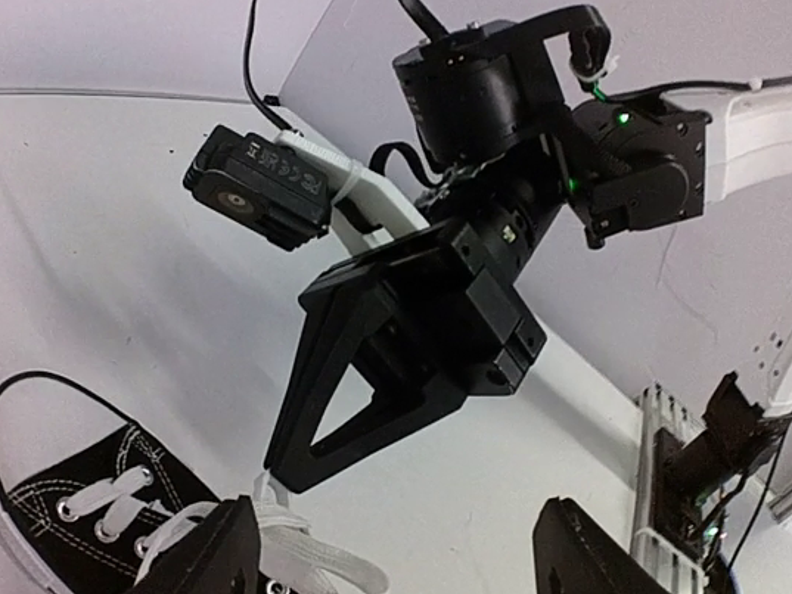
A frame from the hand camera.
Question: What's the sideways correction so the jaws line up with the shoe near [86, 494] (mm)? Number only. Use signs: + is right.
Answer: -119

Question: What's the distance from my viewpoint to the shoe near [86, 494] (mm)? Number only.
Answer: 150

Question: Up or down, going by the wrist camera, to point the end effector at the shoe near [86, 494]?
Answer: down

